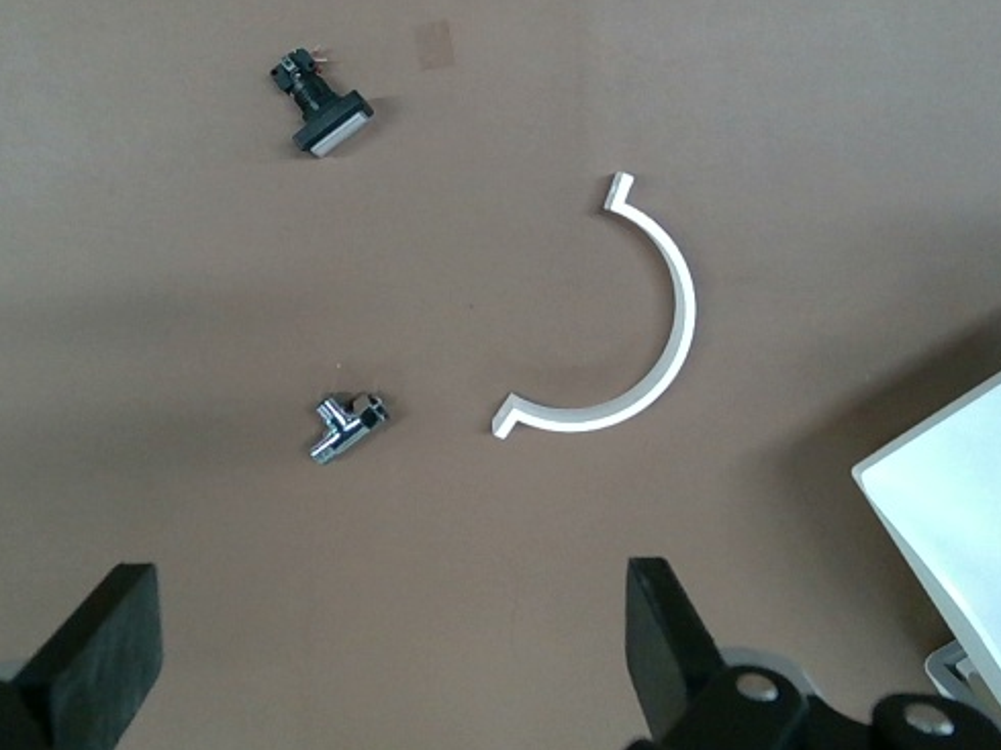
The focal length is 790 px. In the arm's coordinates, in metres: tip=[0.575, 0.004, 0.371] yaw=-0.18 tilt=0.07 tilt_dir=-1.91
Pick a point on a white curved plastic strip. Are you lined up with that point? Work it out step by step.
White curved plastic strip: pixel (519, 411)
Where the gripper would land: (438, 285)
Offset right in the picture: about 0.053 m
Offset up in the picture: about -0.084 m
Picture right, in the arm's axes = (cos(yaw), sin(yaw)) = (cos(-0.18), sin(-0.18)) = (0.984, -0.179)
Picture up, in the arm's axes = (-sin(yaw), cos(yaw)) = (0.179, 0.984)
Move = offset right * picture right + offset up * picture up = 0.053 * (0.984, -0.179) + (-0.084) * (0.179, 0.984) = (0.037, -0.092) m
Target = tip + move = (0.575, 0.004) + (0.037, -0.092) = (0.612, -0.088) m
Length of the move = sqrt(0.037^2 + (-0.092)^2) = 0.099 m
Lined up (within 0.02 m)? 0.099 >= 0.02, so no
